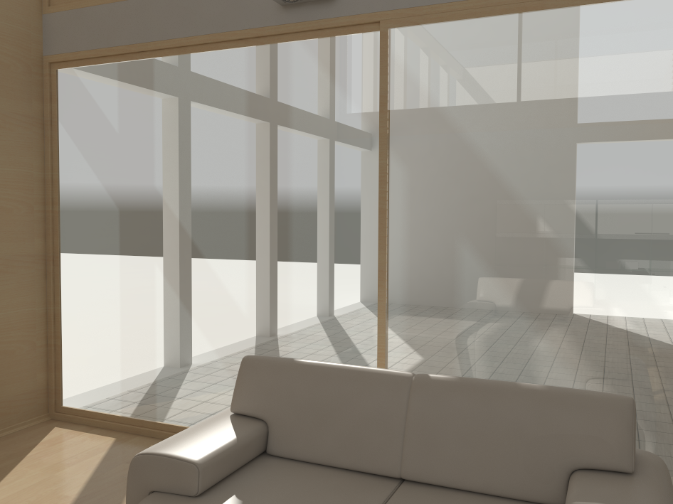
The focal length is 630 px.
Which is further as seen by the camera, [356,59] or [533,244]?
[356,59]

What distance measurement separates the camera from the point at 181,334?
4.28 m

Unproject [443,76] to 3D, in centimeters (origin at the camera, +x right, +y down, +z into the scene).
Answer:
(59, -96, 344)

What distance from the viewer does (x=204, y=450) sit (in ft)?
8.54

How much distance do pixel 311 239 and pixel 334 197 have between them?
30cm

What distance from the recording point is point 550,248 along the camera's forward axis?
3.26m

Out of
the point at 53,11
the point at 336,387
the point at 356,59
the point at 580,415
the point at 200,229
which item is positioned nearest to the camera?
the point at 580,415

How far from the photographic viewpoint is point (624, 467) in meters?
2.34

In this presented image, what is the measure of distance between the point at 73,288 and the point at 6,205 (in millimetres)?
739

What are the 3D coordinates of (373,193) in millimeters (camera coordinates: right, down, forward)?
(217, -340, 3667)

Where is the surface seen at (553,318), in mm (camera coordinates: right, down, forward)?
(1129, 347, 3274)

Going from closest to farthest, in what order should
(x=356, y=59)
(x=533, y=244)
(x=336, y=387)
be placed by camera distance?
(x=336, y=387) → (x=533, y=244) → (x=356, y=59)

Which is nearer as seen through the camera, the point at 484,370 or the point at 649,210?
the point at 649,210

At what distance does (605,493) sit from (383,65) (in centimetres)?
244

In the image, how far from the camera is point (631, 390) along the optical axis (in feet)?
10.3

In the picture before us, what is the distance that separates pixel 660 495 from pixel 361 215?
2081 mm

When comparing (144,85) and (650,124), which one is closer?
(650,124)

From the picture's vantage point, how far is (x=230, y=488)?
8.48ft

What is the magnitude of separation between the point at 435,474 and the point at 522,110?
6.17 feet

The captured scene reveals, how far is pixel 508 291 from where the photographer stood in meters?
3.36

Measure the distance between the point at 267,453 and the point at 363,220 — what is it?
4.71ft

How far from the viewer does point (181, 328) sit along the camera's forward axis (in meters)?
4.27

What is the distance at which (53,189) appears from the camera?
15.4ft
